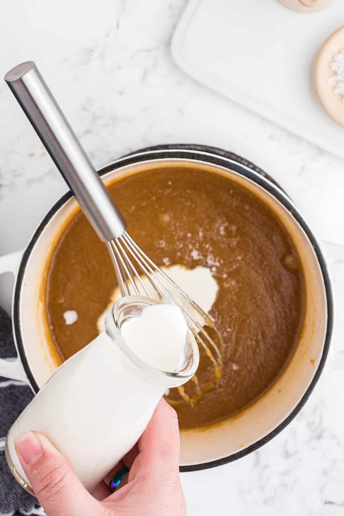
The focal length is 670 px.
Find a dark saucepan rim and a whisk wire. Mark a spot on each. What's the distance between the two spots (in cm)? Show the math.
Dark saucepan rim: pixel (234, 167), depth ≈ 44.5 cm
Whisk wire: pixel (163, 285), depth ≈ 45.2 cm
Gap in the image plane ≈ 9.2 cm
Depth gap = 45.2 − 44.5 = 0.7 cm
Distance = √(gap in the image plane² + depth gap²) = √(9.2² + 0.7²) = 9.2 cm
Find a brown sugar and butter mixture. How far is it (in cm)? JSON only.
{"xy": [192, 243], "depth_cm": 48.6}
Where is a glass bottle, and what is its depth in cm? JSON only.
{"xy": [99, 399], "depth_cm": 34.4}
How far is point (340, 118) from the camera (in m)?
0.468
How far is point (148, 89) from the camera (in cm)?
48.1
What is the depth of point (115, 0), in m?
0.474
